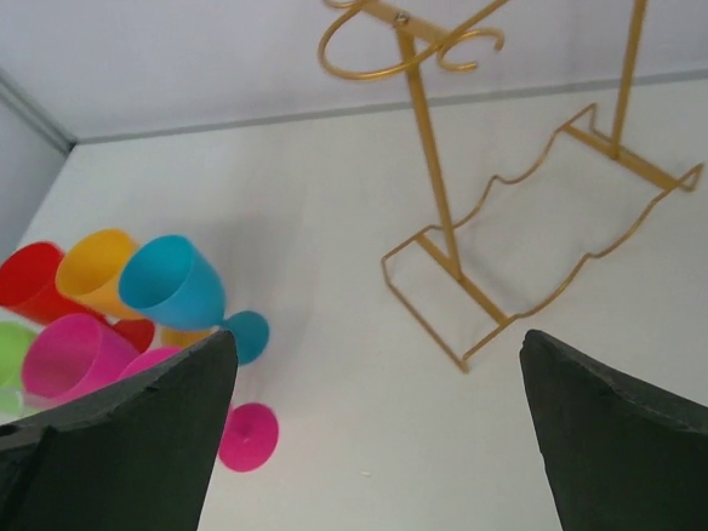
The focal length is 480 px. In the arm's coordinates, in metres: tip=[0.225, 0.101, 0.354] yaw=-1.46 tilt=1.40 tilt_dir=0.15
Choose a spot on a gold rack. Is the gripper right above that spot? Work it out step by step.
Gold rack: pixel (410, 27)
Going straight down, the gripper lands at: (460, 476)
Gap right in the picture ≈ 0.013 m, ignoring height (the point only appears left of the landing spot because of the viewpoint)
Gap up in the picture ≈ 0.194 m
Picture right, in the arm's axes = (cos(yaw), sin(yaw)) = (cos(-1.46), sin(-1.46)) = (0.111, -0.994)
Picture up, in the arm's axes = (-sin(yaw), cos(yaw)) = (0.994, 0.111)
Move = gap right × picture right + gap up × picture up = 0.013 × (0.111, -0.994) + 0.194 × (0.994, 0.111) = (0.194, 0.009) m
Target = tip + move = (0.225, 0.101) + (0.194, 0.009) = (0.419, 0.110) m
Distance to move = √(0.194² + 0.009²) = 0.194 m
Lined up (within 0.02 m)? 0.194 ≥ 0.02, so no
